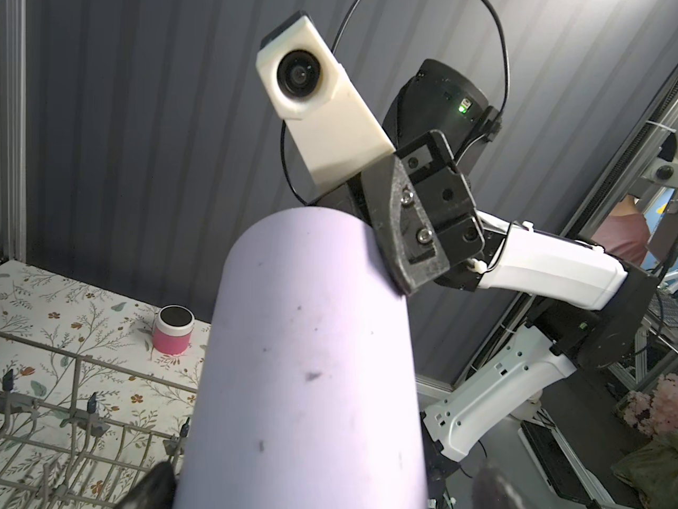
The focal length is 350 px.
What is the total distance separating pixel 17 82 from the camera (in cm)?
55.4

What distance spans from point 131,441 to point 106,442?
29mm

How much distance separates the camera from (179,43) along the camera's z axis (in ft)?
1.825

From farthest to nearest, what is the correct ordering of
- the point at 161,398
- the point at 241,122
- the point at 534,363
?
the point at 241,122, the point at 161,398, the point at 534,363

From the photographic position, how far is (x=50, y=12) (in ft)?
1.743

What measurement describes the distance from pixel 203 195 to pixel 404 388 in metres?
0.631

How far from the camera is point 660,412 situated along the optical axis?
2380 mm

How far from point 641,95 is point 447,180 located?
657mm

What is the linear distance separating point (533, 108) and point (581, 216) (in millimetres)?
224

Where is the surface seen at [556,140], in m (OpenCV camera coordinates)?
(0.382, -0.187, 0.658)

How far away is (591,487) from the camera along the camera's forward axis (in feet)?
2.481

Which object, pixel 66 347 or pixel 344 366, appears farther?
pixel 66 347

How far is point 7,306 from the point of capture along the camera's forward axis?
0.545 meters

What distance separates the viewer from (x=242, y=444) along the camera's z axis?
74 millimetres

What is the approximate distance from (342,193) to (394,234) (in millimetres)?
54

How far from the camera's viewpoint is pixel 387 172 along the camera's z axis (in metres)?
0.174

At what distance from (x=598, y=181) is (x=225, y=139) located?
684mm

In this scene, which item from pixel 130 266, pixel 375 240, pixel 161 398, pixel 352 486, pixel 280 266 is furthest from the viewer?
pixel 130 266

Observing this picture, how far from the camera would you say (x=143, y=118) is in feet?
1.951

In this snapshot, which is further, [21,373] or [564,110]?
[564,110]

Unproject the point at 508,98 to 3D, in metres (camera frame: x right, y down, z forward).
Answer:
(0.282, -0.242, 0.624)

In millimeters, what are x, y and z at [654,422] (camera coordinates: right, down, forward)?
(2091, 1050, 2388)

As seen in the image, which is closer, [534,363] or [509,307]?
[534,363]
